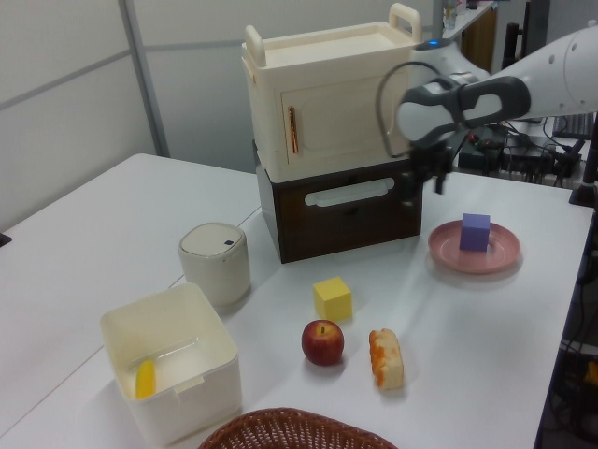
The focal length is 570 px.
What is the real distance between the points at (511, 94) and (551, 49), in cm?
7.5
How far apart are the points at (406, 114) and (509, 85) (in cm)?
19.3
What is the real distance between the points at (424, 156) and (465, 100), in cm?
27.3
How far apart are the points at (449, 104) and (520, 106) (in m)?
0.117
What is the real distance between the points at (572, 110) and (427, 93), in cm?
22.8
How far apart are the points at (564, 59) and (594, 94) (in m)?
0.060
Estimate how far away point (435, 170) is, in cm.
117.5
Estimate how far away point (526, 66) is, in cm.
77.9
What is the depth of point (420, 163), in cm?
112.8
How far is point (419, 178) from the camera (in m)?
1.152
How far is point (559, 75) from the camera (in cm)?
74.5
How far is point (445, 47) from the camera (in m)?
0.984
